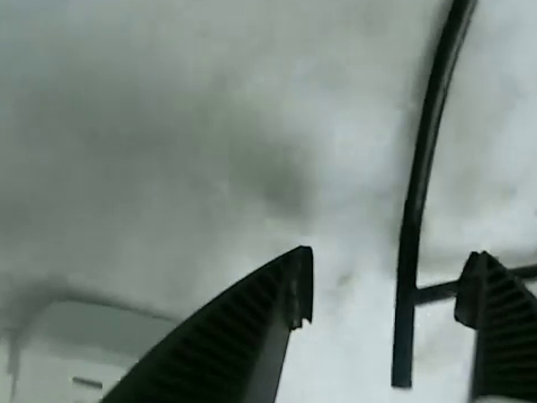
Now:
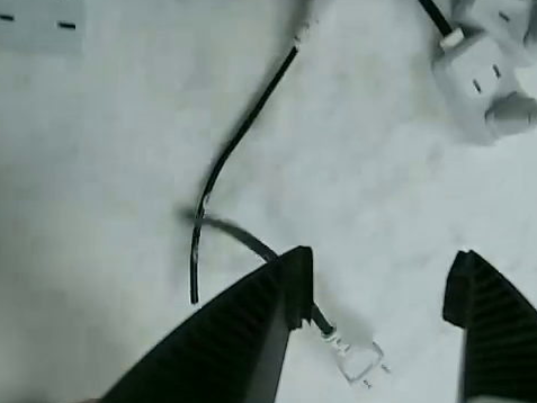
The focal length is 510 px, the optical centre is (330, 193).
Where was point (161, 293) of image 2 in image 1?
out of view
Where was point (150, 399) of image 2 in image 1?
on the gripper
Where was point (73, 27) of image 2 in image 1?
hidden
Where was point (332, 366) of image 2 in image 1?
out of view
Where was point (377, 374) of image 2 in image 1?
out of view
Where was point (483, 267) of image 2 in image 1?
on the gripper
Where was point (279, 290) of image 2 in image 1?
on the gripper
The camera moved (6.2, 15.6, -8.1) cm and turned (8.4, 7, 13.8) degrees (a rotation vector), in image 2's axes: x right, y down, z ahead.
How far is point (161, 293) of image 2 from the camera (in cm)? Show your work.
Same point in image 1: out of view, so can't triangulate
Estimated depth: about 24.5 cm
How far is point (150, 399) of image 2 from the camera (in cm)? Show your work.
Same point in image 1: it moves with the camera, so can't triangulate
Estimated depth: about 8.2 cm
